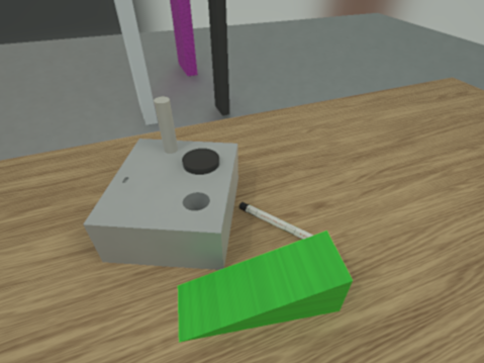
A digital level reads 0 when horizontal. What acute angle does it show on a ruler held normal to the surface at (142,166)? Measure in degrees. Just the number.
90
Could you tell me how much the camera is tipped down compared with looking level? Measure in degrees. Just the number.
39
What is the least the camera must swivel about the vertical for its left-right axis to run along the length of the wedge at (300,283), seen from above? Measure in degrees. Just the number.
10
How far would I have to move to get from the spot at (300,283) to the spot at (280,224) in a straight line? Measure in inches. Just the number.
4.2
